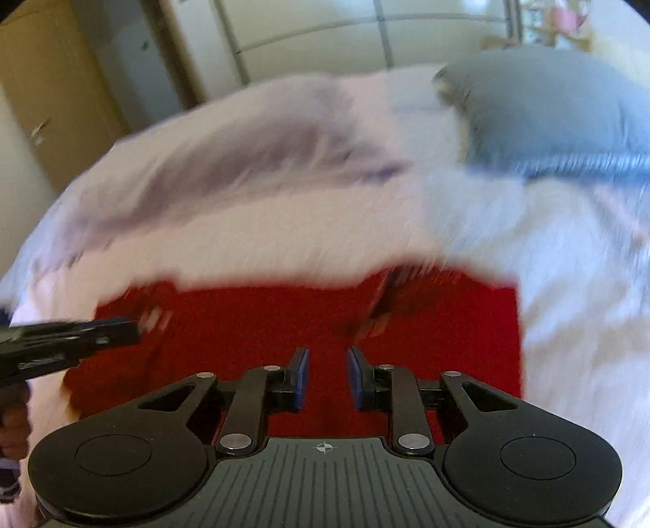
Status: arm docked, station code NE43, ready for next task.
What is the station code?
NE43
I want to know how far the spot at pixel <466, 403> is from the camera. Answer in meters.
0.069
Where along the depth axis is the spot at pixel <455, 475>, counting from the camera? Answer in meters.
0.044
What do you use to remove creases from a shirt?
An iron
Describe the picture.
A black gripper faces a bed where a piece of fabric lies on light bedding, with another gripper partly visible at the left.
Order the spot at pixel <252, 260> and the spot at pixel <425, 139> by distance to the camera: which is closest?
spot at pixel <252, 260>
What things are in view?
A bed with pale bedding, pillows, a red cloth, a door, a paneled wardrobe or headboard, and black gripper parts.
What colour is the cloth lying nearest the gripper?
Red
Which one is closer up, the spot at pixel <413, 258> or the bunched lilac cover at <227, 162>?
spot at pixel <413, 258>
